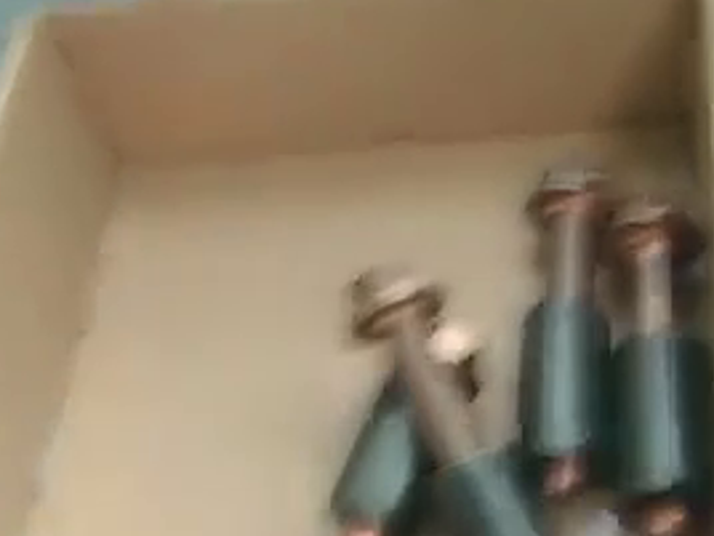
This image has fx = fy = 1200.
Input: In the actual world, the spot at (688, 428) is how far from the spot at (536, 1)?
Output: Roughly 9.5 centimeters.
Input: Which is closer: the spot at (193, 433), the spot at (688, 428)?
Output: The spot at (688, 428) is closer to the camera.
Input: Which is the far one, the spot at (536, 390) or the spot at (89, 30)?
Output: The spot at (89, 30), it's more distant.
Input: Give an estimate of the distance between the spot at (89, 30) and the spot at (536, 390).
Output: Approximately 13.1 centimeters.
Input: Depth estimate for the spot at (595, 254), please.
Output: The camera is 24.8 centimeters from the spot at (595, 254).
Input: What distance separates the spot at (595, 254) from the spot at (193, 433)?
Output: approx 9.3 centimeters
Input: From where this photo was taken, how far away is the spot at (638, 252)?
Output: 24.2 centimeters, roughly.
